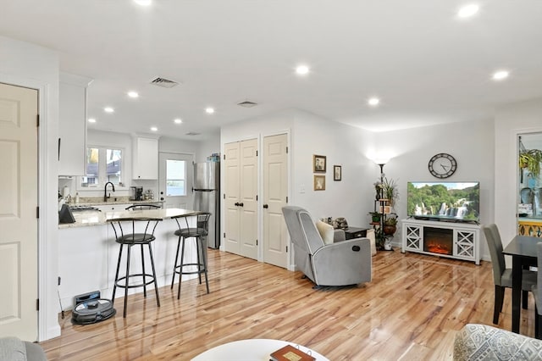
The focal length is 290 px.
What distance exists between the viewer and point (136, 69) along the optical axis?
2.98 meters

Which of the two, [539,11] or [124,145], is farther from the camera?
[124,145]

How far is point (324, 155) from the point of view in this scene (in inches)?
199

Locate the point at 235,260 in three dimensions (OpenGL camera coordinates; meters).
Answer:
(-0.61, -1.39, -5.04)

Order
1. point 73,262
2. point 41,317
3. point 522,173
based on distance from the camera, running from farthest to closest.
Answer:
point 522,173
point 73,262
point 41,317

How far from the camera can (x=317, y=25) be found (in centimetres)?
217

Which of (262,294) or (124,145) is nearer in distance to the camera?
(262,294)

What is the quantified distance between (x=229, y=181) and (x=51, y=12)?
12.8ft

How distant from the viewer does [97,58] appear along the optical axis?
9.01ft

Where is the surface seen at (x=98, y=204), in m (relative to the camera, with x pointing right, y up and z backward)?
(-3.42, -0.48, -5.77)

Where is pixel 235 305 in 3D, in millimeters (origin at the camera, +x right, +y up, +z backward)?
(-385, -1370, -3188)

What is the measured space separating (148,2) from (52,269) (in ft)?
7.63

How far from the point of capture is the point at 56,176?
2584 millimetres

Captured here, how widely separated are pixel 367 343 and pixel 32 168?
317cm

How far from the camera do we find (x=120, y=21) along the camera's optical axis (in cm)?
211

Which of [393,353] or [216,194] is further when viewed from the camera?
[216,194]

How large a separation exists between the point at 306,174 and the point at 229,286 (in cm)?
205

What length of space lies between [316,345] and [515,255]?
71.2 inches

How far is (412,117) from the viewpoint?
5090 mm

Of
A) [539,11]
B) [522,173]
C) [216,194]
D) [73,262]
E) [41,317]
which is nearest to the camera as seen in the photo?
[539,11]

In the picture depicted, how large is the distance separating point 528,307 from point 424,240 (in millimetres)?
2383

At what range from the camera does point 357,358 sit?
2.21 m

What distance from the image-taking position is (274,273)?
14.2 feet
